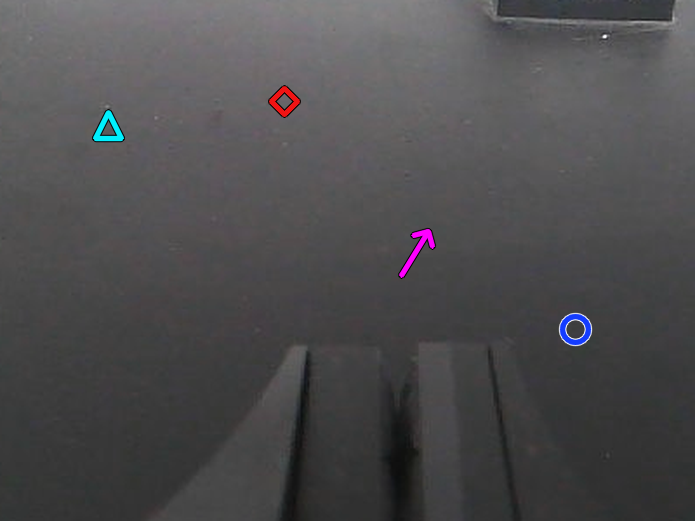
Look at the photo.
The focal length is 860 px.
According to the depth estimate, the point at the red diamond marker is 563 millimeters from the camera.
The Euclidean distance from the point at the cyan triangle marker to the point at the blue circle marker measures 316 millimeters.
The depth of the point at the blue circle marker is 366 millimeters.
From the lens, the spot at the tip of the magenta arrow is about 431 millimeters away.
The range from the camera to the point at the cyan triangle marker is 531 millimeters.
